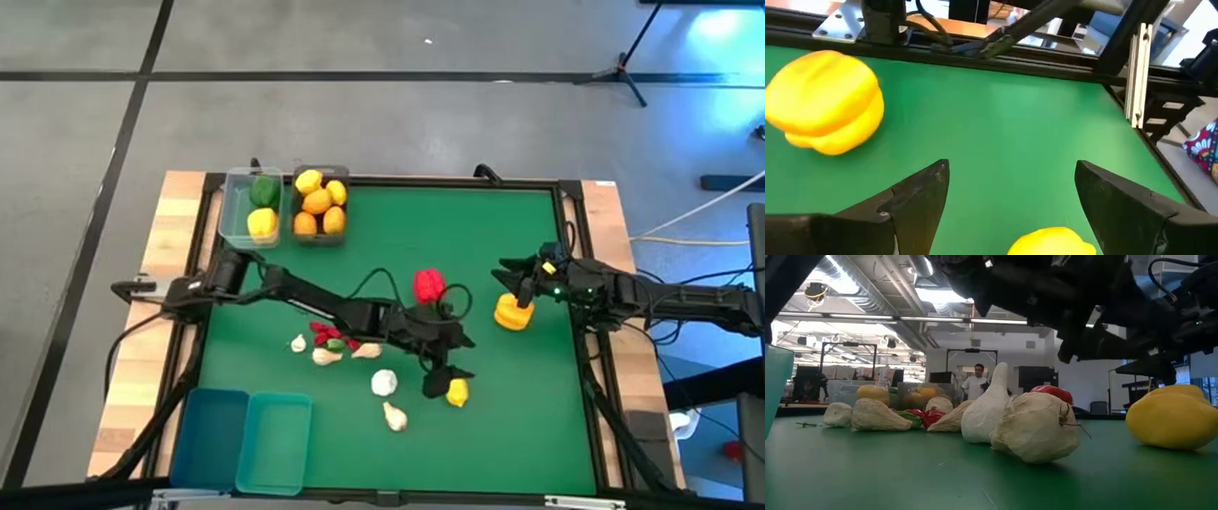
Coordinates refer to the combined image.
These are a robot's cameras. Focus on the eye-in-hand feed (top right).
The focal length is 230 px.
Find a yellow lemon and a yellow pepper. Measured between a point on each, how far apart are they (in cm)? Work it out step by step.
Yellow lemon: at (1052, 243), depth: about 15.1 cm
Yellow pepper: at (826, 103), depth: about 16.9 cm
Offset across the image: about 19.0 cm
Depth offset = 16.9 - 15.1 = 1.8 cm
Distance = sqrt(offset across the image^2 + depth offset^2) = sqrt(19.0^2 + 1.8^2) = 19.1 cm
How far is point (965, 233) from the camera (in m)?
0.192
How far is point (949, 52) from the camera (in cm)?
34.4
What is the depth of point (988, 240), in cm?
19.2
